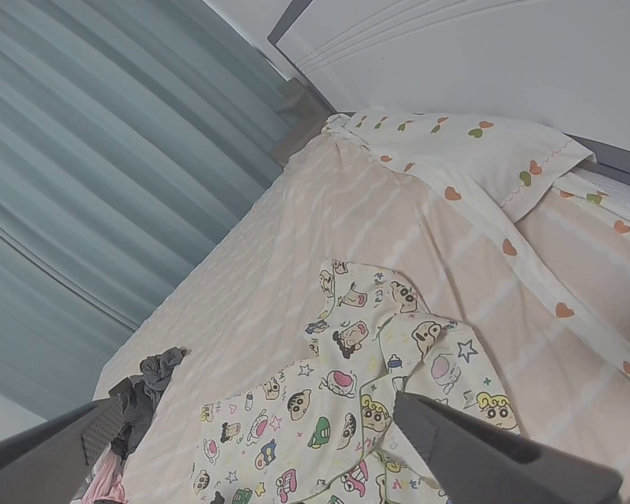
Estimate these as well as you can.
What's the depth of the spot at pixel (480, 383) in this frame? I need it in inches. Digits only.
11.1

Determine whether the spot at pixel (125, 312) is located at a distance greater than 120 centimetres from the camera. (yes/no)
yes

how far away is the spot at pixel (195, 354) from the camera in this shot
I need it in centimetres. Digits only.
79.3

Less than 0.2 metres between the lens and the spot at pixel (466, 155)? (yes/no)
no

